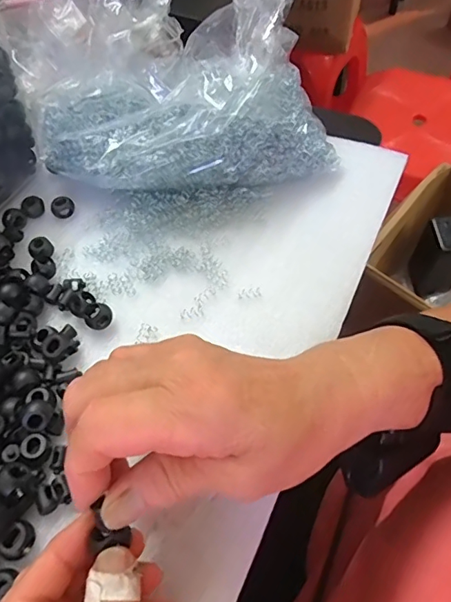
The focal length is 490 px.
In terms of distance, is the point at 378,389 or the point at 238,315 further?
the point at 238,315

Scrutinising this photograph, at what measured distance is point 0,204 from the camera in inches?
15.60

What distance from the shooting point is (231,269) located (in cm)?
35.3

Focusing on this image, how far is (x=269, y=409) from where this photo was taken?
202mm

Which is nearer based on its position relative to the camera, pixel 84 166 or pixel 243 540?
pixel 243 540

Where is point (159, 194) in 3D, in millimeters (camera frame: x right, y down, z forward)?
(-52, -85, 384)

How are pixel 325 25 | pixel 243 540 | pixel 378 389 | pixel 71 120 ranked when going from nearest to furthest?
pixel 378 389, pixel 243 540, pixel 71 120, pixel 325 25

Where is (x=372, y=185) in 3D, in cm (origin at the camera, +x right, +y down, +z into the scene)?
(12.1, -9.6, 39.2)

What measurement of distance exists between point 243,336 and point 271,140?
0.15 m

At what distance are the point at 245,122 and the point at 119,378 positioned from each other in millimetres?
221

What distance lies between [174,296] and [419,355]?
16.4 cm

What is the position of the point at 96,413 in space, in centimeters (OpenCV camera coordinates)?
(-5.1, 4.4, 20.1)

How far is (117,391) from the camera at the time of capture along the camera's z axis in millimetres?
208

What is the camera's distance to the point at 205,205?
377mm

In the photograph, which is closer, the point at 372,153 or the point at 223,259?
the point at 223,259

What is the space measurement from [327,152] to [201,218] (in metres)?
0.12

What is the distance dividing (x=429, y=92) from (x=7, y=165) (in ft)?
2.64

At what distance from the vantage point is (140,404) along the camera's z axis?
199 millimetres

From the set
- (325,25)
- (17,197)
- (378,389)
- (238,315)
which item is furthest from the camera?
(325,25)

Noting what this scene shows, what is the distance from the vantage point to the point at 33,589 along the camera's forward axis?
20.9 centimetres

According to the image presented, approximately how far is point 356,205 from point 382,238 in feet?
0.88

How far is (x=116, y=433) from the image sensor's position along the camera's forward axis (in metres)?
0.20

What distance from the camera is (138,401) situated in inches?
7.88
